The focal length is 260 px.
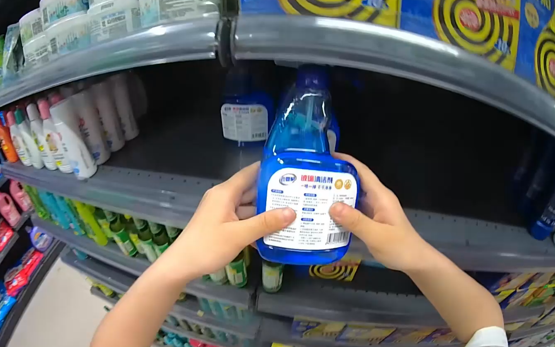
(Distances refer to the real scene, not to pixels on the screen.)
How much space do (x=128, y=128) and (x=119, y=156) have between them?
69 millimetres

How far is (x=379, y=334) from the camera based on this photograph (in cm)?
51.5

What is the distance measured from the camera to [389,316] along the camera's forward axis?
1.507ft

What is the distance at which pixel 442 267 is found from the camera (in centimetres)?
20.8

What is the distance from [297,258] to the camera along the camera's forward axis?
23.1 centimetres

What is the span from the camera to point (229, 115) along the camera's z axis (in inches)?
17.09

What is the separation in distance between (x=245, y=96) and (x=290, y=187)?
0.927ft

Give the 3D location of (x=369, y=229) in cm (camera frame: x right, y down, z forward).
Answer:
(8.0, 4.7, 20.7)

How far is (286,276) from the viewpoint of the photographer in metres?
0.505

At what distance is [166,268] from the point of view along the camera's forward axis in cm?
19.5

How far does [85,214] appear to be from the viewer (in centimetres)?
48.1

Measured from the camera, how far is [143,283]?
196mm

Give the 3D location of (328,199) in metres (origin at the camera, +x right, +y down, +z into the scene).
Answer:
(0.044, 0.022, 0.217)

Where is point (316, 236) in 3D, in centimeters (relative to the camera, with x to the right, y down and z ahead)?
(3.5, 5.5, 21.9)

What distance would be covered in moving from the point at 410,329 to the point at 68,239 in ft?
3.883

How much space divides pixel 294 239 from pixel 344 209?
2.02 inches
